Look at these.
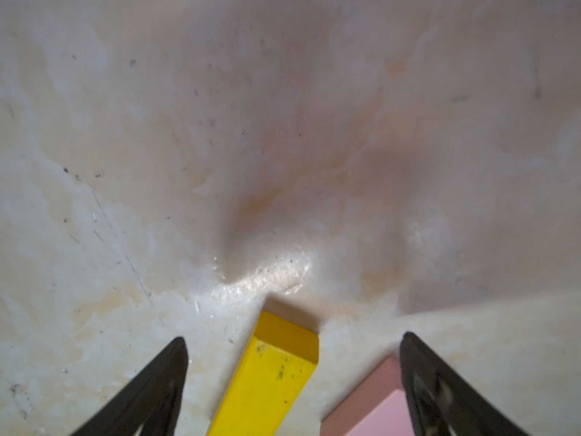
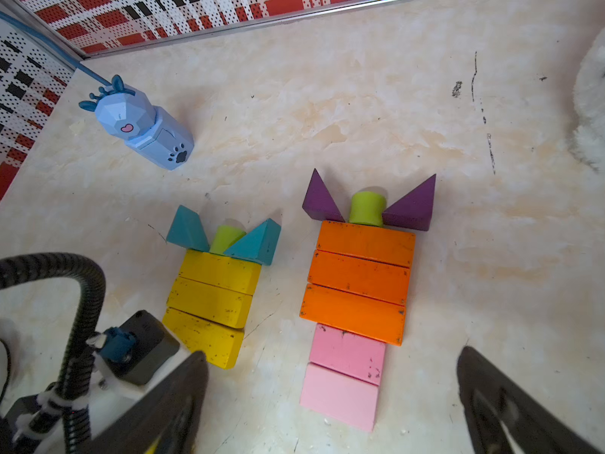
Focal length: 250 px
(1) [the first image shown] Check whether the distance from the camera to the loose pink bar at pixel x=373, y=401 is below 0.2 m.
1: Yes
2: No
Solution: 1
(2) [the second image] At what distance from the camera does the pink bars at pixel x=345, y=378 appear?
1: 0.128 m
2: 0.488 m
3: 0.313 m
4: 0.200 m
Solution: 4
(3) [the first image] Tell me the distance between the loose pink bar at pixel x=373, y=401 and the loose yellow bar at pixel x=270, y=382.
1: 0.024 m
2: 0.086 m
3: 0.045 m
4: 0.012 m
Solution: 3
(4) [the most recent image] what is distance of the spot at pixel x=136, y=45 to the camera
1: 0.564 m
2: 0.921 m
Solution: 1
